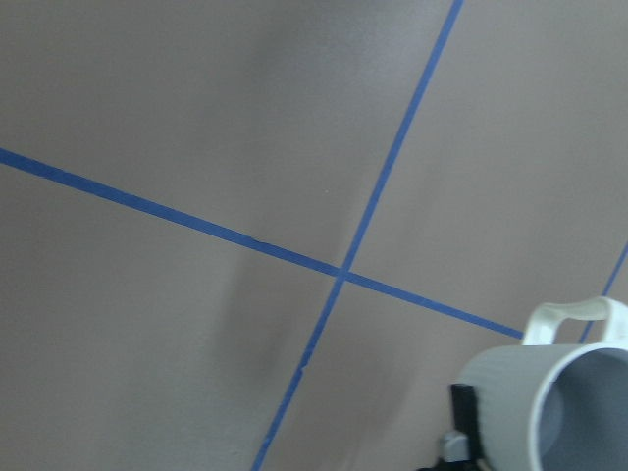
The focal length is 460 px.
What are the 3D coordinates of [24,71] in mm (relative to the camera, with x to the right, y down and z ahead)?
(-200, -115, 313)

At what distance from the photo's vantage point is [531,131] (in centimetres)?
49.9

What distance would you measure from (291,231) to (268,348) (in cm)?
11.7

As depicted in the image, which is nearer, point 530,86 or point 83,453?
point 83,453

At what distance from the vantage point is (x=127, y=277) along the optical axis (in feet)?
1.222

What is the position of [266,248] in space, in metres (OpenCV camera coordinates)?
(-0.044, 0.010, 0.413)

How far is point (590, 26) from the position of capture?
49.4 cm

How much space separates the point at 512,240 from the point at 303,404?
299mm

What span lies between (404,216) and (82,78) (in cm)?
30.6

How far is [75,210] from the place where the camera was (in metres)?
0.346

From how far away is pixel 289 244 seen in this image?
0.421m

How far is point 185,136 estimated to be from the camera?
364 mm

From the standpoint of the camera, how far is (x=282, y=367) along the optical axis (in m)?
0.450

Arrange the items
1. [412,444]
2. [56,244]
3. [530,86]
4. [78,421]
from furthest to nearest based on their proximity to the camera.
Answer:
[412,444]
[530,86]
[78,421]
[56,244]

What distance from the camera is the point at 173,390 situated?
41.1 centimetres

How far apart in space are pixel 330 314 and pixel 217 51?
260 millimetres

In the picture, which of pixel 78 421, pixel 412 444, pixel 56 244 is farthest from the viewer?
pixel 412 444

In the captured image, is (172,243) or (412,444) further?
(412,444)

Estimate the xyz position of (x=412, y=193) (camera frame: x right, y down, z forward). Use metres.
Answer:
(0.099, -0.045, 0.460)

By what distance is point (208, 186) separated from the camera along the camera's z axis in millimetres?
380

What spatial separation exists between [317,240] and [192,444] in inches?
8.92

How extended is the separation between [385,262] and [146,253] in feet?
0.753

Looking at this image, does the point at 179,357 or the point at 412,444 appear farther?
the point at 412,444
